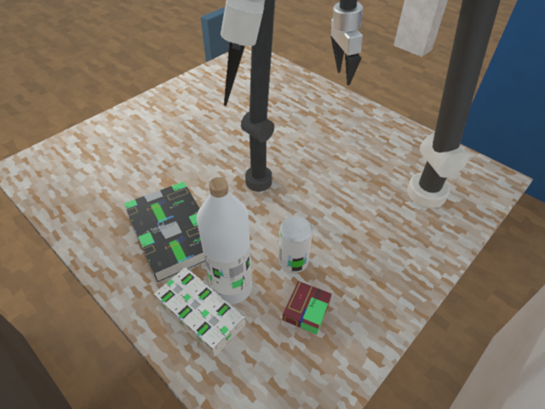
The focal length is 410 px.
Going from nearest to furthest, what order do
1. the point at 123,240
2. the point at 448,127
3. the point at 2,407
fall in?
1. the point at 2,407
2. the point at 448,127
3. the point at 123,240

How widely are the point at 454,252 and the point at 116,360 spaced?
1.22 meters

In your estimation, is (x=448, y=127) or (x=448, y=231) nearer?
(x=448, y=127)

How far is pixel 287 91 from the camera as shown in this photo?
1.36m

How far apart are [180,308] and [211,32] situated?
1.57m

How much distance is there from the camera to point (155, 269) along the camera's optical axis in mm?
856

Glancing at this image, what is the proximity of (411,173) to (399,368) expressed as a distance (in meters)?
0.77

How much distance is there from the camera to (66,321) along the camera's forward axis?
1581 millimetres

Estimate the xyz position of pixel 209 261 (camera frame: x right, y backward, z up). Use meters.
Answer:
(-0.116, -0.743, -0.103)

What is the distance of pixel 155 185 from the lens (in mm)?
1069

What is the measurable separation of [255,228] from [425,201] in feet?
1.39

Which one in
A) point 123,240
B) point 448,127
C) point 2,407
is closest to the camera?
point 2,407

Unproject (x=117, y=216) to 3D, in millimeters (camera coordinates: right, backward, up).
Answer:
(-377, -996, -30)

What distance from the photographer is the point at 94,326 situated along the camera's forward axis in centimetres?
156.8

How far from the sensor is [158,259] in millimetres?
873

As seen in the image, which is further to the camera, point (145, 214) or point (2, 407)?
point (145, 214)

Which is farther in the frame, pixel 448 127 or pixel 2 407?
pixel 448 127

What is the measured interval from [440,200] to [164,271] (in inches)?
26.60

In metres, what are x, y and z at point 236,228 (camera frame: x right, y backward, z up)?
(-0.060, -0.673, -0.040)

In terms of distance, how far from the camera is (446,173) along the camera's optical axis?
943 mm

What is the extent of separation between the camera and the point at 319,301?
0.82 meters

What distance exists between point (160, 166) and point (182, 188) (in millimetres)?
148

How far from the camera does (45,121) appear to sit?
241.2 centimetres
